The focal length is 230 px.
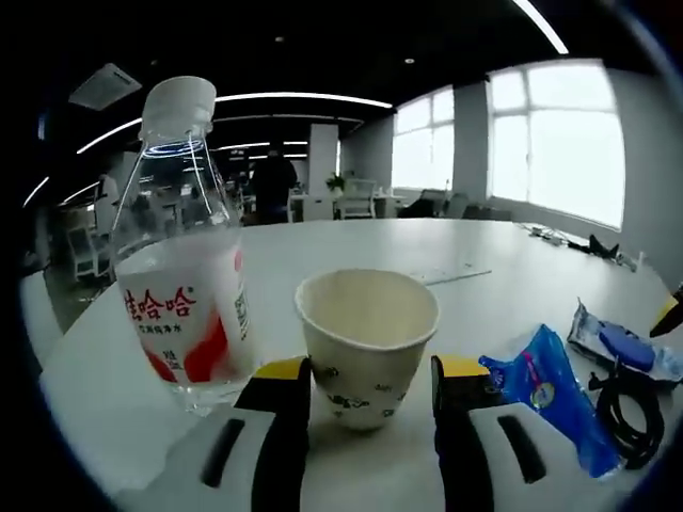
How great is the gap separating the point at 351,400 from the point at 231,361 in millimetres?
56

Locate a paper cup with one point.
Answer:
(366, 341)

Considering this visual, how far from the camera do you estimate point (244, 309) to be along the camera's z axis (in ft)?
0.259

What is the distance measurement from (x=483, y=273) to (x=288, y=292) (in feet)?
1.051

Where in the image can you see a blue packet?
(544, 389)

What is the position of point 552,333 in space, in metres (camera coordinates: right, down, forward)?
(0.134, 0.050, 0.113)

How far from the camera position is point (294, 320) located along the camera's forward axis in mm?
220

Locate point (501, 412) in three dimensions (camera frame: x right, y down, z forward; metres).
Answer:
(0.045, 0.049, 0.052)

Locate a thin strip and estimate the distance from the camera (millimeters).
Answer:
[454, 277], 339 millimeters

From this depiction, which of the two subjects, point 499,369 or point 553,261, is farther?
point 553,261

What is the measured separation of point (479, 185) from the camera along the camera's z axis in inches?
98.60

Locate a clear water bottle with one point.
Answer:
(181, 277)

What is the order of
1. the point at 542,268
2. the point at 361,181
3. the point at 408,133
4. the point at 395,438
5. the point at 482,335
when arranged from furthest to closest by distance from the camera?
the point at 408,133 → the point at 361,181 → the point at 542,268 → the point at 482,335 → the point at 395,438

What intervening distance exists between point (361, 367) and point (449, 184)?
11.171 feet

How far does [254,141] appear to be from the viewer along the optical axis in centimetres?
473.4

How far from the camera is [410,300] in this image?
0.119m

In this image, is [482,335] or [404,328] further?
[482,335]

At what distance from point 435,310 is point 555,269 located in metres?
0.512

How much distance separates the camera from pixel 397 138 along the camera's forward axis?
403.4 cm

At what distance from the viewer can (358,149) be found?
18.084 ft

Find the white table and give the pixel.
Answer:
[427,250]

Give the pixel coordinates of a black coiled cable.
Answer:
(630, 411)

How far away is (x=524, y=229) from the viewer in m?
0.954
